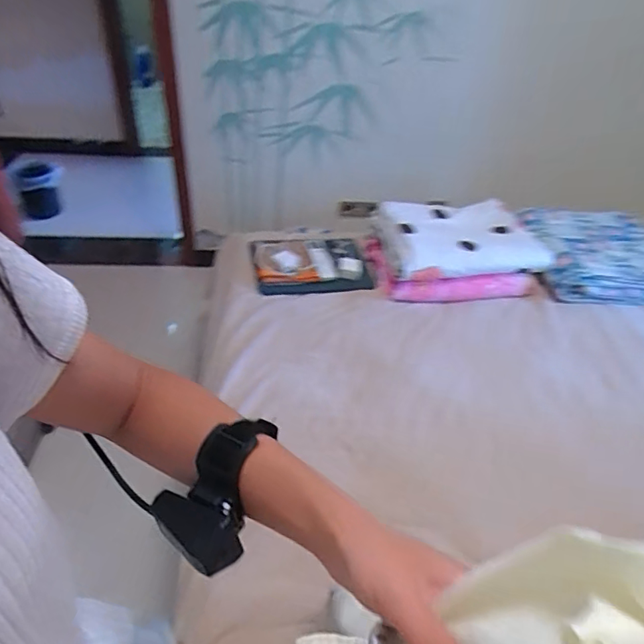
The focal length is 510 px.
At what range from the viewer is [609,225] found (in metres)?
1.61

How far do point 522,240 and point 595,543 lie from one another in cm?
139.4

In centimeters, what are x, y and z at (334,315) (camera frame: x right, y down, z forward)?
(3.5, -1.7, 136.7)

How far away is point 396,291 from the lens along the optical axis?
4.624 ft

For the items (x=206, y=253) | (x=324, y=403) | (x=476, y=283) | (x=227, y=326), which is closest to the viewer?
(x=324, y=403)

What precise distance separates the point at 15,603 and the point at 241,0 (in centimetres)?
193.9

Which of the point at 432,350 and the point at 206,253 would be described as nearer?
the point at 432,350

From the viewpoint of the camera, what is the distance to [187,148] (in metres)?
2.21

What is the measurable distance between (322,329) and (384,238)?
1.183ft

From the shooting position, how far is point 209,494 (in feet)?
1.13

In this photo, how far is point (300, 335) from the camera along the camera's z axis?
127.8 cm

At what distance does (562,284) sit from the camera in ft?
4.69

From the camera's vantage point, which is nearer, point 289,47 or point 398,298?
point 398,298

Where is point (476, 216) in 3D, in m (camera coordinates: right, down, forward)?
(0.468, -0.319, 1.545)

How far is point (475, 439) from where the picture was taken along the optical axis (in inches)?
42.89

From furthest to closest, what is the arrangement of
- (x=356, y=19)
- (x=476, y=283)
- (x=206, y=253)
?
1. (x=206, y=253)
2. (x=356, y=19)
3. (x=476, y=283)

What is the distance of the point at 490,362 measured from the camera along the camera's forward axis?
123.1 centimetres

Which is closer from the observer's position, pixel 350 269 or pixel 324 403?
pixel 324 403

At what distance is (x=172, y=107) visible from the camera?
217.1 centimetres

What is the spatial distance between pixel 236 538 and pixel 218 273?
1.56m

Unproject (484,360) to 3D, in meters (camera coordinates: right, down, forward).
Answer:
(0.395, 0.093, 1.238)

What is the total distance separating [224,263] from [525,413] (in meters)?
1.13

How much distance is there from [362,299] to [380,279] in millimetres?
98
